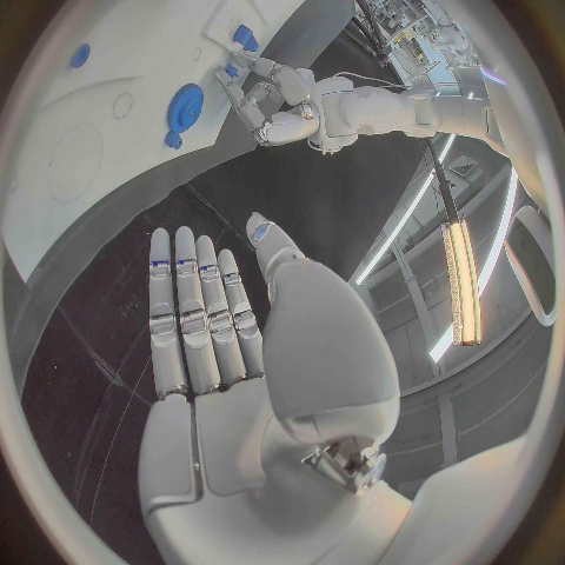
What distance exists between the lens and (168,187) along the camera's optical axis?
0.25 metres

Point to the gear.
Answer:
[183, 108]

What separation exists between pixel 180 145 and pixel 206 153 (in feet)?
0.52

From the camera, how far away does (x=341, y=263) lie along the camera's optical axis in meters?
1.11

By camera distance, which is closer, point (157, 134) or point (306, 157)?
point (157, 134)

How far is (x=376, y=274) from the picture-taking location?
8.580 feet

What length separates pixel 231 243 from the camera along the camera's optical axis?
33.81 inches

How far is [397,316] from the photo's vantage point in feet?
6.90

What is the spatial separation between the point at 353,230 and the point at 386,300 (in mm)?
2045

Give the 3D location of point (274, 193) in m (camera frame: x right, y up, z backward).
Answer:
(-0.011, 0.386, -0.817)

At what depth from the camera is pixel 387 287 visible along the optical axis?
2.44 metres

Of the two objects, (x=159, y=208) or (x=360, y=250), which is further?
(x=360, y=250)

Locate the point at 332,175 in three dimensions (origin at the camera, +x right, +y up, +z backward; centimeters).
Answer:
(30.2, 46.2, -76.2)

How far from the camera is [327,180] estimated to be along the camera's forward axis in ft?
2.55

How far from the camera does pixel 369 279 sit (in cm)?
271.3

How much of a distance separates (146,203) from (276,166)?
2.213 feet

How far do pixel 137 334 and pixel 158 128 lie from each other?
25.06 inches

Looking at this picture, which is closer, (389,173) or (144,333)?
(144,333)
